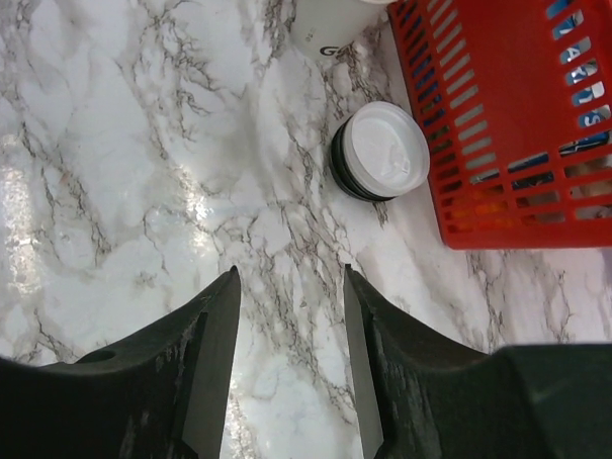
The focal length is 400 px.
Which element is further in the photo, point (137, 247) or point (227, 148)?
point (227, 148)

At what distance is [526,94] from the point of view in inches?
11.75

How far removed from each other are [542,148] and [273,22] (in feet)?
0.95

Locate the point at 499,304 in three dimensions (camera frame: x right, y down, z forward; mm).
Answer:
(222, 87, 453)

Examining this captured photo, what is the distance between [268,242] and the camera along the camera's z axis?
14.71 inches

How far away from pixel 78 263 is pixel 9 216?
62 mm

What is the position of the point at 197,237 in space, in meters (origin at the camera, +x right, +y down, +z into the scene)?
(-0.096, 0.007, 0.352)

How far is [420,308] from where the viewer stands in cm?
41.7

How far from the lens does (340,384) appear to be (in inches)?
14.70

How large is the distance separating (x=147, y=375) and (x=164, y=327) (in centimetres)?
3.1

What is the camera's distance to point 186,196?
355 millimetres

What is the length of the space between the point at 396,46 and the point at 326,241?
0.25m

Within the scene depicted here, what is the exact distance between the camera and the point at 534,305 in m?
0.47

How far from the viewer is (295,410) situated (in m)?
0.35

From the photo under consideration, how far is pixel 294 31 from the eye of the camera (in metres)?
0.41

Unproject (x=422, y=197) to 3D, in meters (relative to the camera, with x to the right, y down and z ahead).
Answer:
(0.129, -0.035, 0.441)

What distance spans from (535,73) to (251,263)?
27.4cm

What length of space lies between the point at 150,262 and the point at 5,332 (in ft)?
0.37

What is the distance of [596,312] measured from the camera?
1.656 ft

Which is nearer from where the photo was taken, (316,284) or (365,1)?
(365,1)

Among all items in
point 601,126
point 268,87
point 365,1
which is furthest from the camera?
point 268,87

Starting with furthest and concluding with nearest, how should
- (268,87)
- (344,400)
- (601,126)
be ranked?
(268,87) > (344,400) > (601,126)

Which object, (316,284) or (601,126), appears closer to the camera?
(601,126)
